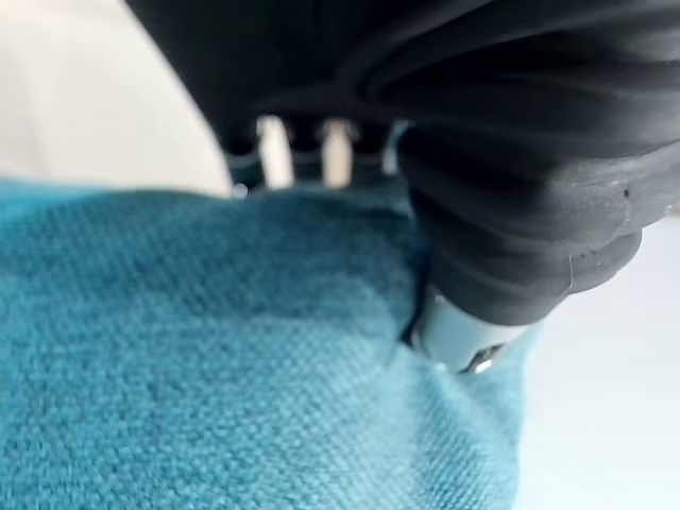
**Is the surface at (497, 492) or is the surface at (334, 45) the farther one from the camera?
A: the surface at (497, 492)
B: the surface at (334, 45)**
A

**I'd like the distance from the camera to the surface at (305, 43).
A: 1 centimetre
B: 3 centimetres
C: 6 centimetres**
C

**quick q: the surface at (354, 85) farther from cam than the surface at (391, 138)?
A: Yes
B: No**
B

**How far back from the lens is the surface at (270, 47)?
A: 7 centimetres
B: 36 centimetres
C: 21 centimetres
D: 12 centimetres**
A

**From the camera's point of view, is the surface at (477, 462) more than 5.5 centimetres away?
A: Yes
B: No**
A

